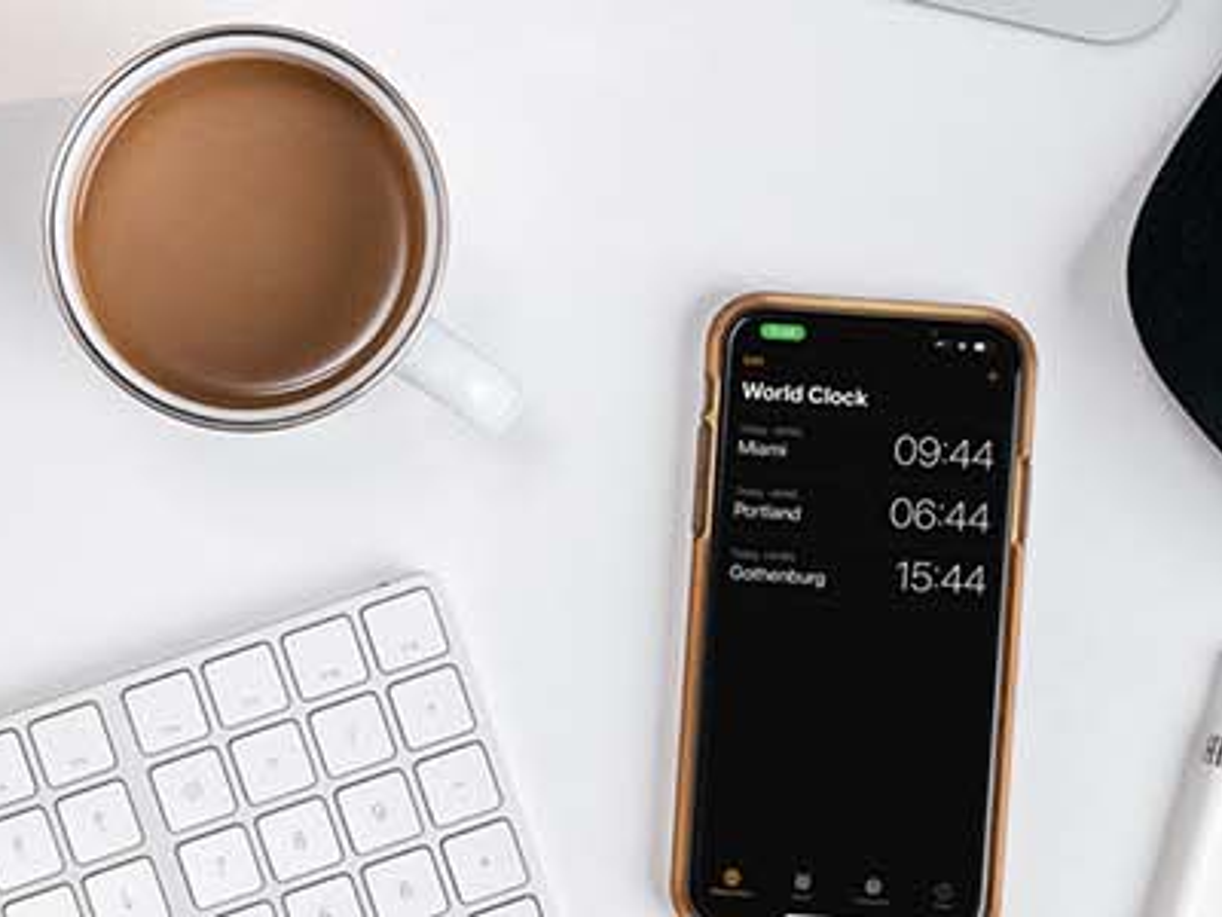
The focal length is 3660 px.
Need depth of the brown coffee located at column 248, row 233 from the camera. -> roughly 32.7 inches
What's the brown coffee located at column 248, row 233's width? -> roughly 3.1 inches
